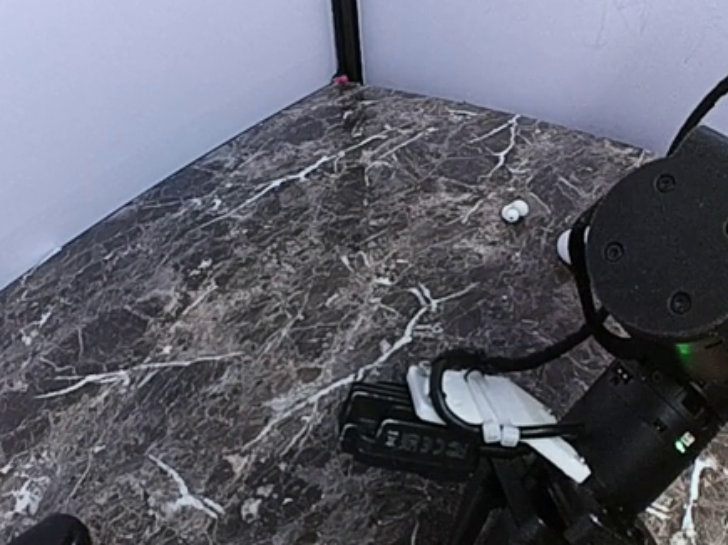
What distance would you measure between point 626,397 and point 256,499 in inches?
8.67

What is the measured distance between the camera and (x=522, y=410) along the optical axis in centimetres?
21.6

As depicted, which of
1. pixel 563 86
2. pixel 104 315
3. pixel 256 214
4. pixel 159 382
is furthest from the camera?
pixel 563 86

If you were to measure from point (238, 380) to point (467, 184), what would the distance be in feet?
1.073

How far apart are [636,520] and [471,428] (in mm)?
94

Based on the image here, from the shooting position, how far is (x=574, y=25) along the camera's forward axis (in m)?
0.689

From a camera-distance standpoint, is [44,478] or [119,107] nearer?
[44,478]

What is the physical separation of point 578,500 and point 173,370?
312 millimetres

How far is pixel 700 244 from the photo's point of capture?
14.5cm

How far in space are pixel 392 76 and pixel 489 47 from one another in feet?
0.615

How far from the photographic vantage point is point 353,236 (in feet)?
1.731

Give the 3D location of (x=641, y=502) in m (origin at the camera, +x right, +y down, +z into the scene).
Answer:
(0.114, 0.090, 0.201)

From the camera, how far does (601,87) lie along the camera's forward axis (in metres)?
0.715

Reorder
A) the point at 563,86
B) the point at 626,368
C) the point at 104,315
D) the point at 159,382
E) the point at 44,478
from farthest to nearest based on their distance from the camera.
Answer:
the point at 563,86, the point at 104,315, the point at 159,382, the point at 44,478, the point at 626,368

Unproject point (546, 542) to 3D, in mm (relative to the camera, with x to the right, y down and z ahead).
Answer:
(73, 102, 197)

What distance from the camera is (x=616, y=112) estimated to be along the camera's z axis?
0.721m

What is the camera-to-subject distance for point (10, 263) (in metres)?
0.532

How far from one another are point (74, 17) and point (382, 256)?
40.7 cm

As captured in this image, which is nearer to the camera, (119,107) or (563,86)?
(119,107)

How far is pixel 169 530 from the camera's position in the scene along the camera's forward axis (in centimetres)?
30.2

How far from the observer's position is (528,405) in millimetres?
223

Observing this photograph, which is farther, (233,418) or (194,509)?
(233,418)

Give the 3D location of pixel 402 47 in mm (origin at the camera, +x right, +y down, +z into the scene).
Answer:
(66, -358, 870)
